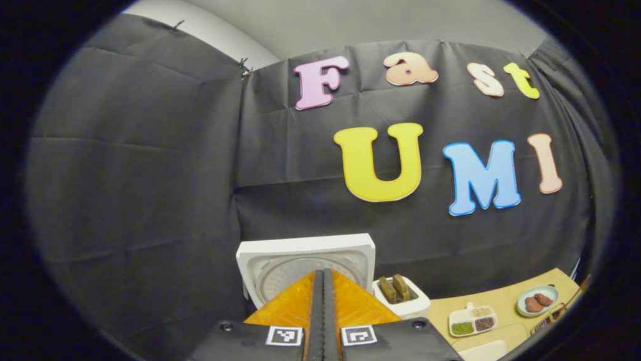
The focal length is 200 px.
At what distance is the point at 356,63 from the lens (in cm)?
84.3

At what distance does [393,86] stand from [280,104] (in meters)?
0.559

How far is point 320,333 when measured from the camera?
0.217 feet

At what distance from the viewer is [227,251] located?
79.6 centimetres

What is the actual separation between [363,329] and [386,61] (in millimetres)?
1079

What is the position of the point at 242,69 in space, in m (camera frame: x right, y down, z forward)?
(-0.526, -0.853, 1.075)

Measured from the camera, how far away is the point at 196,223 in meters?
0.689

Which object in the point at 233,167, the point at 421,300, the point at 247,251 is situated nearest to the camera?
the point at 247,251

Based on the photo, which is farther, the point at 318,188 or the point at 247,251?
the point at 318,188

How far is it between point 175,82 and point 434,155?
1.151 m

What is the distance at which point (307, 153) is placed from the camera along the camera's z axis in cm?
85.2

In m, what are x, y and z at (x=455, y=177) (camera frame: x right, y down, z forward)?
(0.518, -0.015, 0.637)

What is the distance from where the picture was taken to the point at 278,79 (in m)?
0.979

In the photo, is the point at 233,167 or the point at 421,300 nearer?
the point at 421,300

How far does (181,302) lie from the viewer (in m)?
0.489

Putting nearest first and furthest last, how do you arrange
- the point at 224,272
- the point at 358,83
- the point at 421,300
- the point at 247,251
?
the point at 247,251 < the point at 421,300 < the point at 224,272 < the point at 358,83

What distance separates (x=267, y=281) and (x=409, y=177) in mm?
620

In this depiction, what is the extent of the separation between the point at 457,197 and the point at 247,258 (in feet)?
2.404

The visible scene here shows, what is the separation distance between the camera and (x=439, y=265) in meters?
0.613

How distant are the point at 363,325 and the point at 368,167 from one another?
2.342ft

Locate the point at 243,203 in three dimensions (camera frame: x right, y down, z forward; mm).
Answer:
(-372, 124, 907)

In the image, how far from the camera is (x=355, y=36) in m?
1.883

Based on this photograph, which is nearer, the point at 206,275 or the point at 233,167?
the point at 206,275
